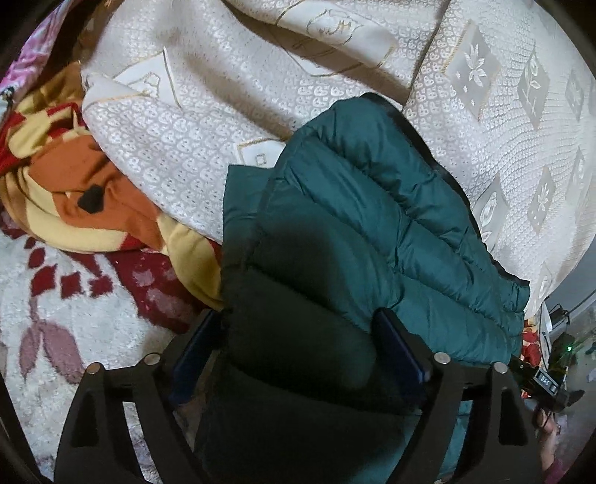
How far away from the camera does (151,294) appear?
0.140m

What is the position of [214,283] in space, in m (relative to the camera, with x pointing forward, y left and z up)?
(0.155, 0.060, -0.024)

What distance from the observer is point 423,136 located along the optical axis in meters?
0.191

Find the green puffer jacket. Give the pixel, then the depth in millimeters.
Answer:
(372, 231), 123 millimeters

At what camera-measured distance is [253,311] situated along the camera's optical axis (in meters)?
0.091

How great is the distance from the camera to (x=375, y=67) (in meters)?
0.178

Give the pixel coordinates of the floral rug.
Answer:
(75, 305)

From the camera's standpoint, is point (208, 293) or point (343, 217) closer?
point (343, 217)

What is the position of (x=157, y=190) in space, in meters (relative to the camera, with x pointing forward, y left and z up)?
(0.136, 0.099, 0.042)

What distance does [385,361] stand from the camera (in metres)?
0.089

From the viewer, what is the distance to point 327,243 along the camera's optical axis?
0.107 meters

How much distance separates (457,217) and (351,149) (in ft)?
0.331

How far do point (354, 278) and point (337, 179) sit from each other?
53 mm

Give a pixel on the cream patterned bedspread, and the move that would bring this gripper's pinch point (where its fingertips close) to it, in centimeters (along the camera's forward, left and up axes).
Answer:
(209,149), offset (3.6, 7.3, 11.8)

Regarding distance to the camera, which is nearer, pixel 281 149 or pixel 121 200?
pixel 121 200

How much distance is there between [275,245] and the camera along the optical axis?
105 millimetres

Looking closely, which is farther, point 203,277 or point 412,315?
point 203,277

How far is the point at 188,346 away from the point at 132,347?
7.7 cm

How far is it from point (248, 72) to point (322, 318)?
199mm

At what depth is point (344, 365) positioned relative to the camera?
0.086m
